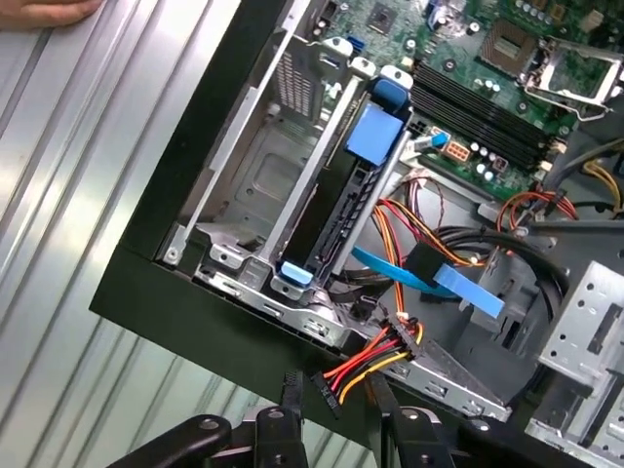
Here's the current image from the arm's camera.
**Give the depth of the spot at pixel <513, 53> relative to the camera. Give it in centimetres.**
33.7

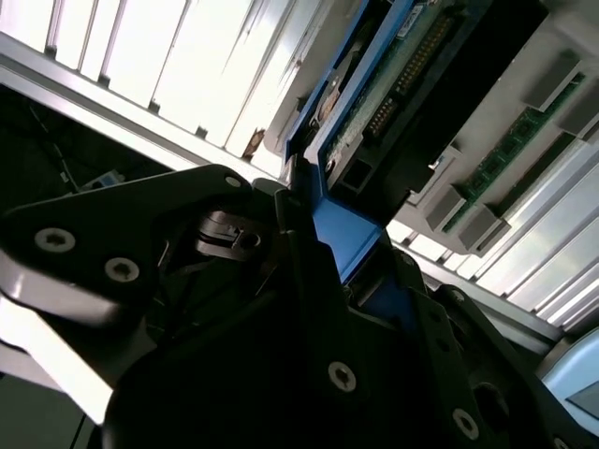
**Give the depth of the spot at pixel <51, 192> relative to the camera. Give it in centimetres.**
123.6

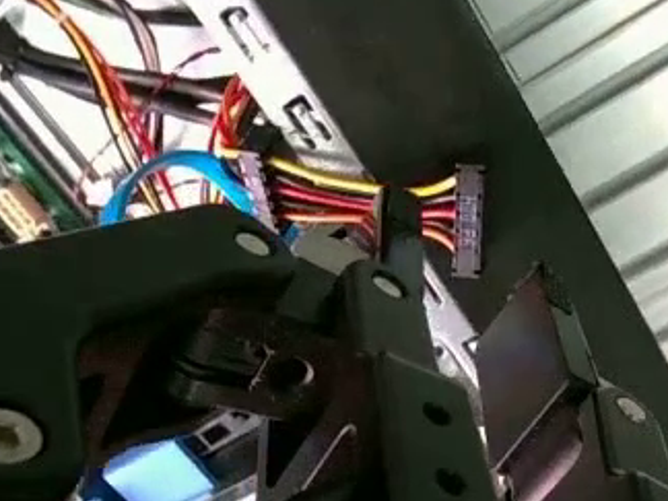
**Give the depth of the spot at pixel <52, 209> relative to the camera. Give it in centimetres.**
36.2

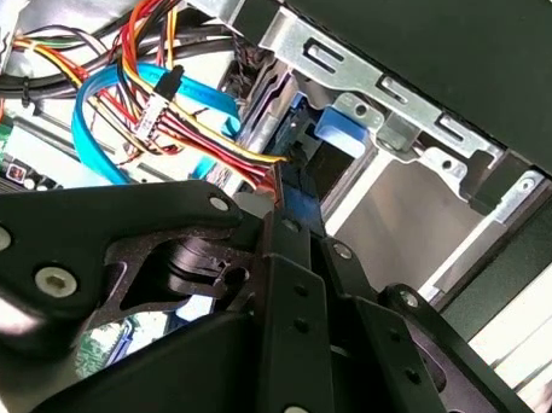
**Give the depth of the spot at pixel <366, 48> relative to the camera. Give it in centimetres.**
13.2

